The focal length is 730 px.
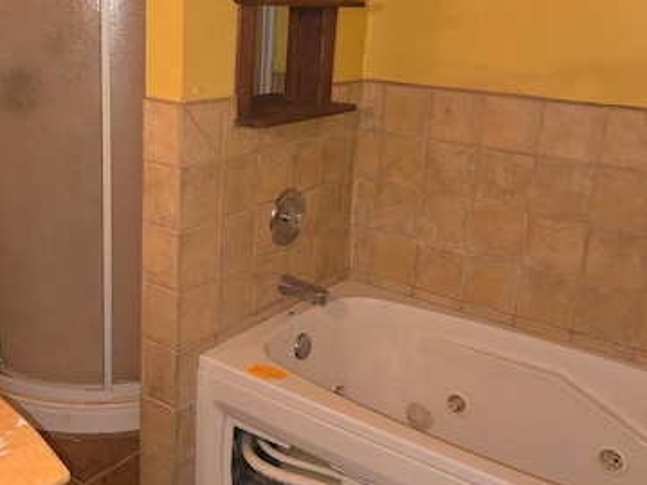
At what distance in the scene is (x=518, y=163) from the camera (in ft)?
6.94

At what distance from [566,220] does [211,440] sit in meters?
1.12

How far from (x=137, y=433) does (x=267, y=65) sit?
122 centimetres

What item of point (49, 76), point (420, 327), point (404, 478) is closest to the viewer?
point (404, 478)

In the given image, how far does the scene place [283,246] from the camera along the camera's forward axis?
2.10 metres

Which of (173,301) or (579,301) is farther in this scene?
(579,301)

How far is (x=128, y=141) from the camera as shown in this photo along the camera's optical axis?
200 cm

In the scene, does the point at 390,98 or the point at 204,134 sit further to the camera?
the point at 390,98

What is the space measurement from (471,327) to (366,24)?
959 millimetres

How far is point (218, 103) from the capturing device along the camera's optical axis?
1721mm

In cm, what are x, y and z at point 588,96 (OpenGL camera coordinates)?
(68, 38, -199)

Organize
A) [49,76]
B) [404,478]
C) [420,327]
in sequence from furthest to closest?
[420,327] > [49,76] > [404,478]

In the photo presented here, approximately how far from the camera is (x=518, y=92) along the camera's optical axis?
207 centimetres

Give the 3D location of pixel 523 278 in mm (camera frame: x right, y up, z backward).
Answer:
(562, -99, -2190)

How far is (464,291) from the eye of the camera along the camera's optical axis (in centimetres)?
229

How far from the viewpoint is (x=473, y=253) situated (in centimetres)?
225

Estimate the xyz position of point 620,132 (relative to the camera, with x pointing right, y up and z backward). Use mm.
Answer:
(749, 284, -1965)

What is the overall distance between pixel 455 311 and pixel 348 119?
0.67 m

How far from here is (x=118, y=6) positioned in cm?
187

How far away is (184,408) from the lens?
1.89m

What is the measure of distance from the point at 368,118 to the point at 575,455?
1111mm

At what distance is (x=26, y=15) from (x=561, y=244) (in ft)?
5.25
